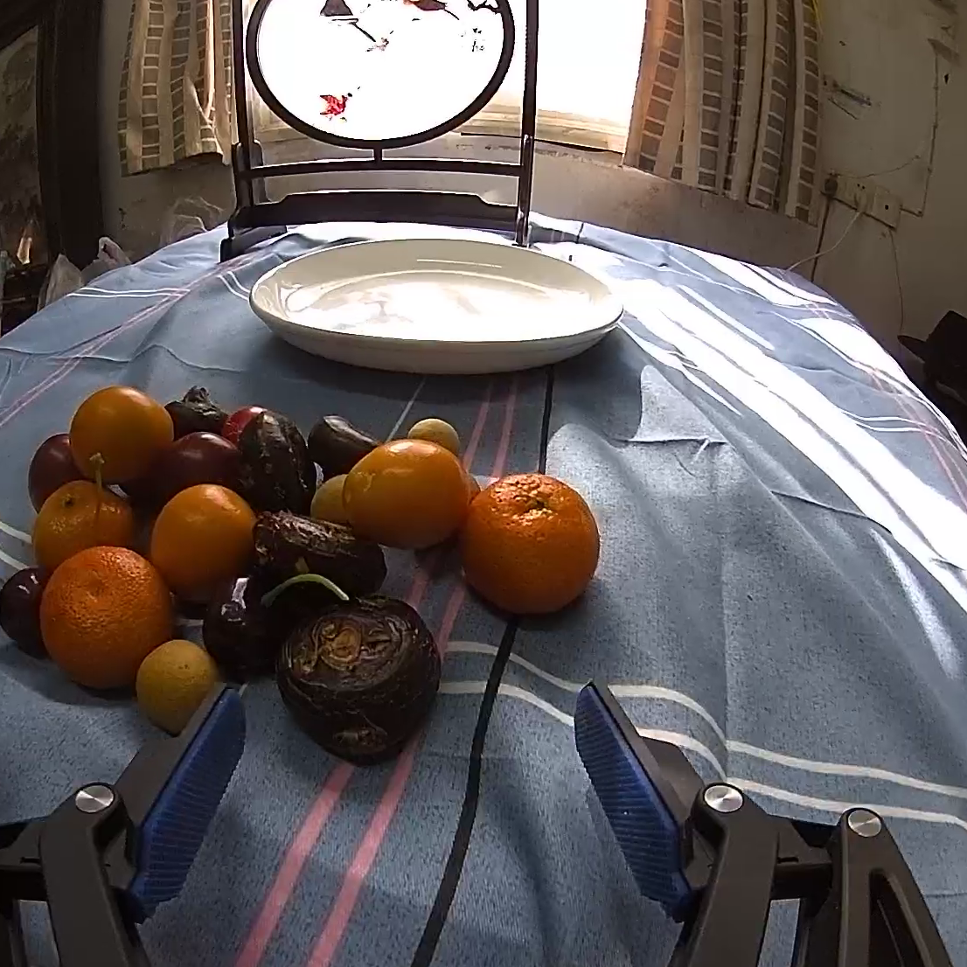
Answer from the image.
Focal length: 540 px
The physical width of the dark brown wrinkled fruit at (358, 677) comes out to 41 mm.
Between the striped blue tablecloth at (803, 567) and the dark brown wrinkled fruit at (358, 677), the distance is 178 mm.
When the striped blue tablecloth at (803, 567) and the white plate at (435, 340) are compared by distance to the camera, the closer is the striped blue tablecloth.
